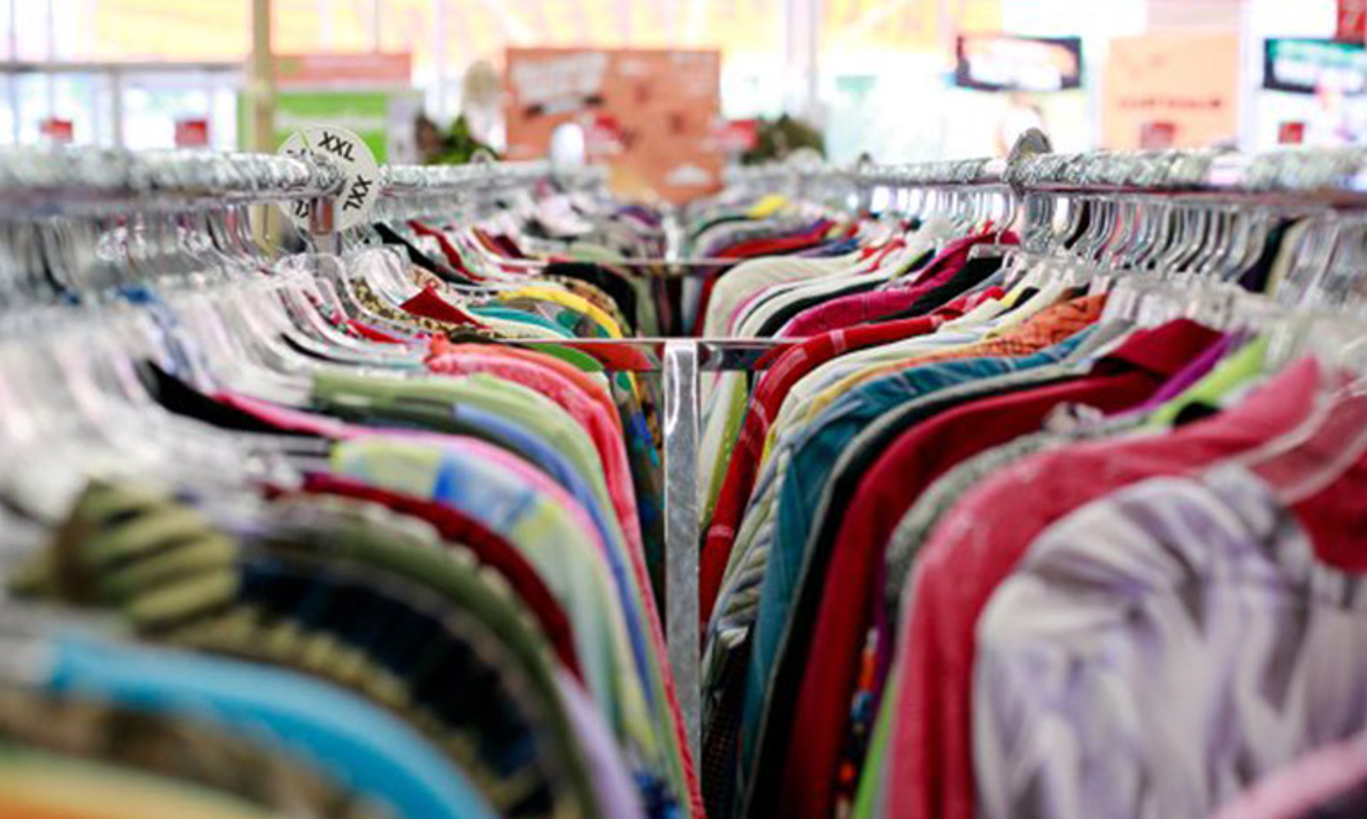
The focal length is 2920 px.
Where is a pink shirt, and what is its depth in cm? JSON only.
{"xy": [572, 406], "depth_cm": 218.3}
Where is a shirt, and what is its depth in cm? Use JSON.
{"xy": [791, 529], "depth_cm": 215.3}
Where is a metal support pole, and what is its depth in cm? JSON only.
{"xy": [682, 529], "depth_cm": 239.1}
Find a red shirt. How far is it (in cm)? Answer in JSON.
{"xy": [769, 410], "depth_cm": 247.2}
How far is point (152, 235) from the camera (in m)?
2.321
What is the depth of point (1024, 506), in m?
1.831
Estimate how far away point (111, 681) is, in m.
1.548
